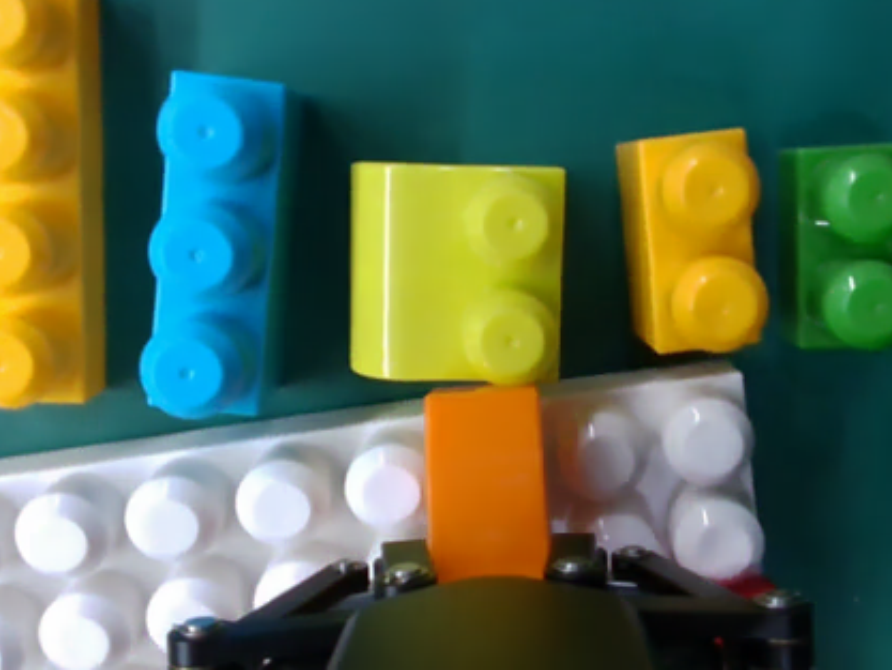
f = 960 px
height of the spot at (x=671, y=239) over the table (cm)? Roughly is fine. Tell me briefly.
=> The spot at (x=671, y=239) is 4 cm above the table.
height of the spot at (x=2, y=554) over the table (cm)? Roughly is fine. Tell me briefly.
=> Relative to the table, the height of the spot at (x=2, y=554) is 3 cm.
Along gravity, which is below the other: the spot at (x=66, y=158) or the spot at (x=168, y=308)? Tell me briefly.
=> Of the spot at (x=66, y=158) and the spot at (x=168, y=308), the spot at (x=66, y=158) is lower.
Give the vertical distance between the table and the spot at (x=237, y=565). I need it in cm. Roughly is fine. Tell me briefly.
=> Measured up from the table, the spot at (x=237, y=565) is at 3 cm.
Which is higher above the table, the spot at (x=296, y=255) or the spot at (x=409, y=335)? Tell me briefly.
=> The one that's higher is the spot at (x=409, y=335).
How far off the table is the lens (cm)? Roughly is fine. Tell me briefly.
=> The camera is 32 cm above the table.
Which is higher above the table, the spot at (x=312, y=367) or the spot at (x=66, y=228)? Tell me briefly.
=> Of the spot at (x=312, y=367) and the spot at (x=66, y=228), the spot at (x=66, y=228) is higher.
